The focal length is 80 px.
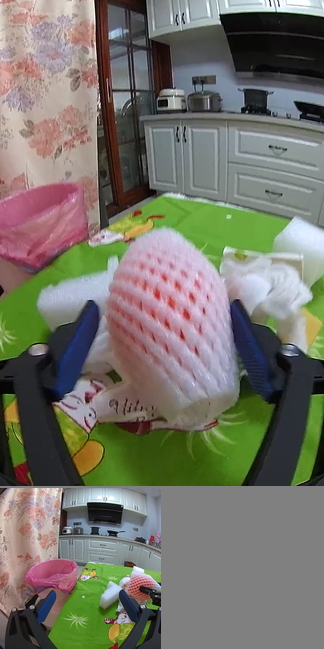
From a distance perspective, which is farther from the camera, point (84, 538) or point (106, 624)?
point (84, 538)

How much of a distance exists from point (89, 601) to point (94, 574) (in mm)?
191

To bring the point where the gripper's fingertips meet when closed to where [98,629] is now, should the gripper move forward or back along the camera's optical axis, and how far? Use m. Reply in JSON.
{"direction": "forward", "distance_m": 0.023}

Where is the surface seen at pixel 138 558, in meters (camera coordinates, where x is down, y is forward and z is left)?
(-0.245, 1.434, -1.366)

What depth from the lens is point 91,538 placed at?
162.1 cm

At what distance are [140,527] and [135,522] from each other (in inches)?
8.98

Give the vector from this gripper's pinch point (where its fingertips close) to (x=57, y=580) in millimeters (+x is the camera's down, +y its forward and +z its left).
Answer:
(1, 109, 87)

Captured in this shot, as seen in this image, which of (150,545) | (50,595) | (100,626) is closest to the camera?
(50,595)

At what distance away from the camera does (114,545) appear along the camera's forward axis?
4.991 feet

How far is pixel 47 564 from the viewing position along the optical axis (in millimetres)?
419

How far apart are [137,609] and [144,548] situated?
5.974 ft

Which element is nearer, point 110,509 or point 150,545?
point 150,545

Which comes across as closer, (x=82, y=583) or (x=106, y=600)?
(x=106, y=600)

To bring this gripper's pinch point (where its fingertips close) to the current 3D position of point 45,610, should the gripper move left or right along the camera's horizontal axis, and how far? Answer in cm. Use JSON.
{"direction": "left", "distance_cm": 5.6}

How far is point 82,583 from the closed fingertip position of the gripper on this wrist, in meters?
0.217

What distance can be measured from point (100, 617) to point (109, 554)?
163.6 cm

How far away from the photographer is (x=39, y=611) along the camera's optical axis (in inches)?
2.55

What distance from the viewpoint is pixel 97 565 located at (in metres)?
0.516

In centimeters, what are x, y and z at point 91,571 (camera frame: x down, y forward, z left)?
(1.8, 44.4, -6.2)

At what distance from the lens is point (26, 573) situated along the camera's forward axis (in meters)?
0.375

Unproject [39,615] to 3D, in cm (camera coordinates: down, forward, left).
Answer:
(4.9, 6.1, 4.5)

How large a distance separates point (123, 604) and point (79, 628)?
15.3 cm

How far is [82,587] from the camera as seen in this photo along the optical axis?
1.046 ft

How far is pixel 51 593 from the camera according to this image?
10.2 centimetres

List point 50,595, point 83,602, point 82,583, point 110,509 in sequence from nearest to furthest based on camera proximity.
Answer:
point 50,595
point 83,602
point 82,583
point 110,509

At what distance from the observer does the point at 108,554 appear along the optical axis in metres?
1.653

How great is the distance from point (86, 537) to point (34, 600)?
159.0 cm
